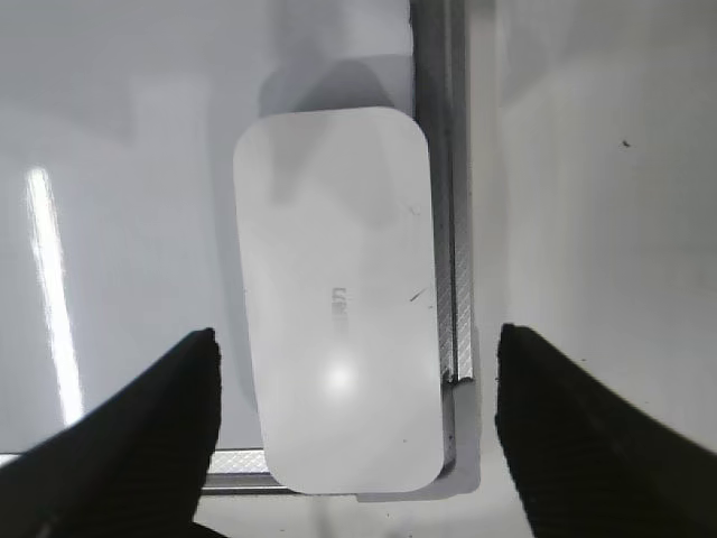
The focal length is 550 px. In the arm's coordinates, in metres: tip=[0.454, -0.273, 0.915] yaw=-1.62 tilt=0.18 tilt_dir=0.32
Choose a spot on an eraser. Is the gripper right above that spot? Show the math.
Eraser: at (337, 303)
Spot straight below the gripper: (363, 283)
Error right in the image: about -0.008 m
Error up in the image: about -0.007 m
Image right, in the arm's axes = (cos(yaw), sin(yaw)) = (cos(-1.62), sin(-1.62)) = (-0.049, -0.999)
Image up, in the arm's axes = (-sin(yaw), cos(yaw)) = (0.999, -0.049)
Move = error right * image right + error up * image up = -0.008 * (-0.049, -0.999) + (-0.007) * (0.999, -0.049) = (-0.007, 0.008) m
Goal = tip + move = (0.454, -0.273) + (-0.007, 0.008) = (0.447, -0.265) m
Distance to move = sqrt((-0.007)^2 + 0.008^2) = 0.011 m
Lined up (within 0.02 m)? 0.011 < 0.02, so yes
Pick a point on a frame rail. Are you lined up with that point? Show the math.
Frame rail: at (449, 224)
Spot straight below the gripper: (363, 283)
Error right in the image: about 0.031 m
Error up in the image: about 0.012 m
Image right, in the arm's axes = (cos(yaw), sin(yaw)) = (cos(-1.62), sin(-1.62)) = (-0.049, -0.999)
Image up, in the arm's axes = (-sin(yaw), cos(yaw)) = (0.999, -0.049)
Move = error right * image right + error up * image up = 0.031 * (-0.049, -0.999) + 0.012 * (0.999, -0.049) = (0.010, -0.032) m
Goal = tip + move = (0.454, -0.273) + (0.010, -0.032) = (0.464, -0.305) m
Distance to move = sqrt(0.010^2 + (-0.032)^2) = 0.034 m
Lined up (within 0.02 m)? 0.034 >= 0.02, so no
